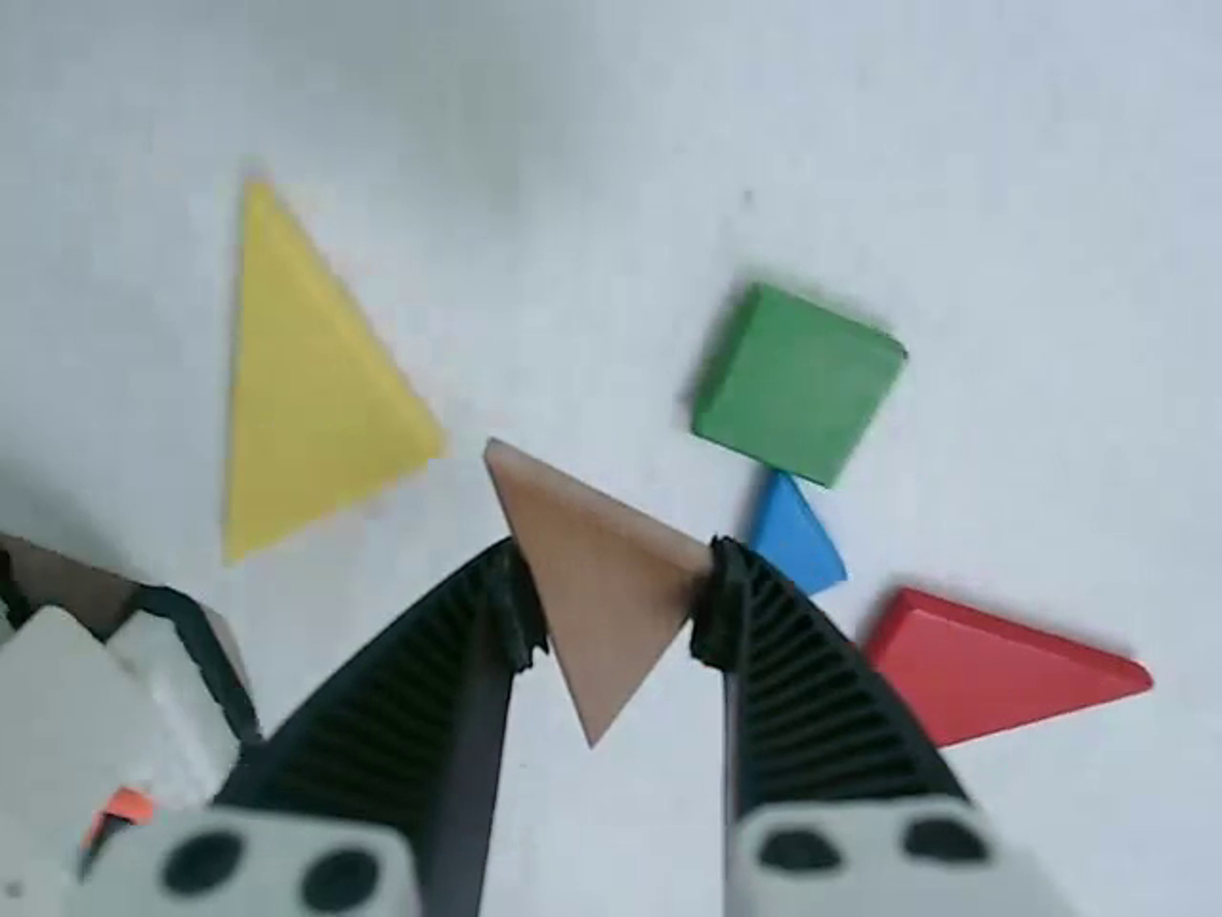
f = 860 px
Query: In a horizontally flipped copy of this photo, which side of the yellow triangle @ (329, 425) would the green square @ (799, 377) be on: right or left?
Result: Left.
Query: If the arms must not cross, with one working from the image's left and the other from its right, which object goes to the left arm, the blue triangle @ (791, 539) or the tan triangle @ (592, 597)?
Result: The tan triangle.
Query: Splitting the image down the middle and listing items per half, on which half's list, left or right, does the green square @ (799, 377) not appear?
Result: Left.
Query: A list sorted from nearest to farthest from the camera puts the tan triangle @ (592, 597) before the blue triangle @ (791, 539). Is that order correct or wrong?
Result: Correct.
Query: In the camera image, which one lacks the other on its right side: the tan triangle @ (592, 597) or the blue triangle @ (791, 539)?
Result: The blue triangle.
